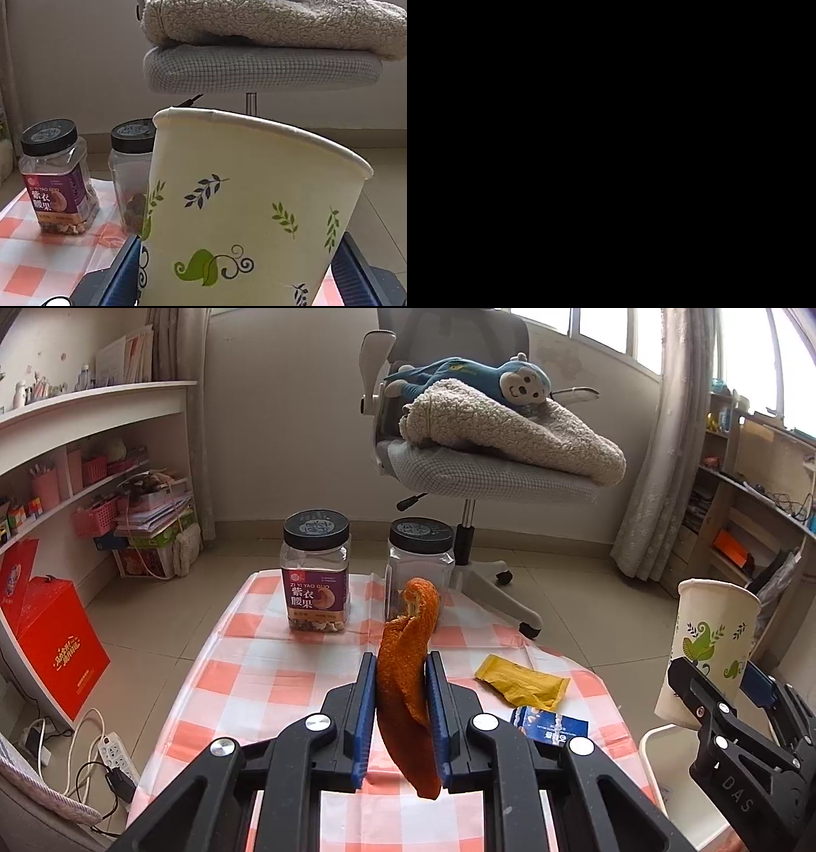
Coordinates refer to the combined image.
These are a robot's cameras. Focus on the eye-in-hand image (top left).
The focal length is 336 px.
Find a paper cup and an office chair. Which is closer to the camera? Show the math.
Paper cup: pixel (245, 263), depth ≈ 8.5 cm
Office chair: pixel (261, 67), depth ≈ 53.1 cm
Comparison: 8.5 < 53.1
Closer to the camera: paper cup
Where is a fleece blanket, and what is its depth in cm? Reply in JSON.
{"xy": [278, 18], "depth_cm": 53.0}
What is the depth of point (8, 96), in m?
1.15
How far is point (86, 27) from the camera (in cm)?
116.6
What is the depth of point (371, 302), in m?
0.08
